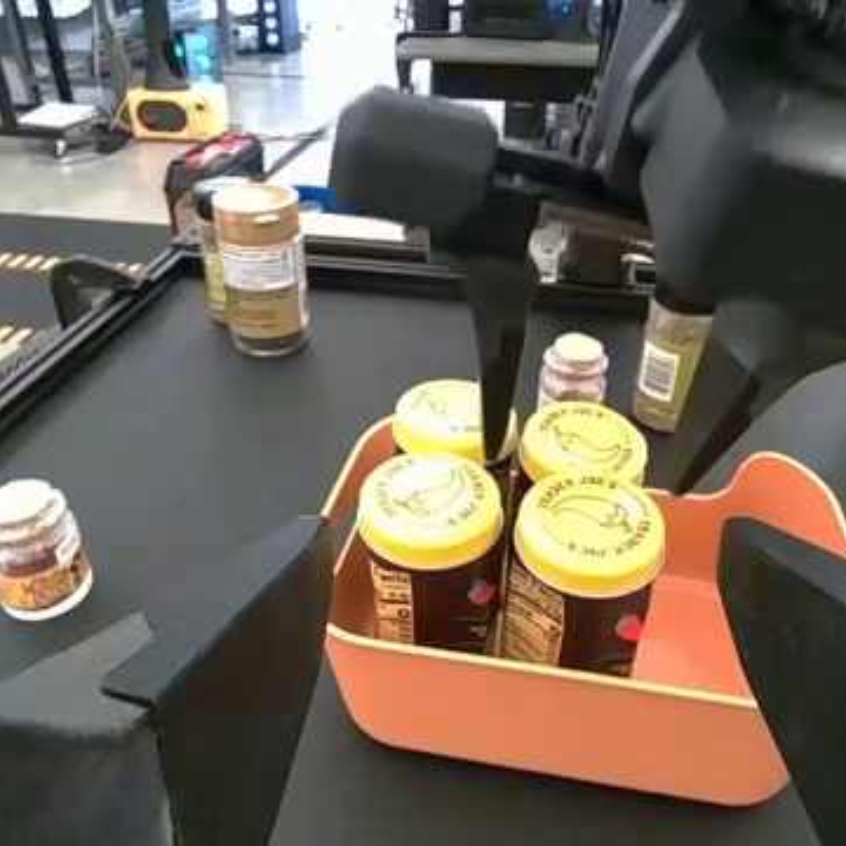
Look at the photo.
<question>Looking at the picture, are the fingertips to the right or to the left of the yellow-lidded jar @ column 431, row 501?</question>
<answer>right</answer>
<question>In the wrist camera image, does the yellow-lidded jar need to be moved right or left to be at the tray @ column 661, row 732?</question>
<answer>right</answer>
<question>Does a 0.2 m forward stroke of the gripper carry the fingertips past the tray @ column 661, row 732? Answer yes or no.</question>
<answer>yes</answer>
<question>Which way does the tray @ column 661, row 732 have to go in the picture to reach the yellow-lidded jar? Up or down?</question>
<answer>up</answer>
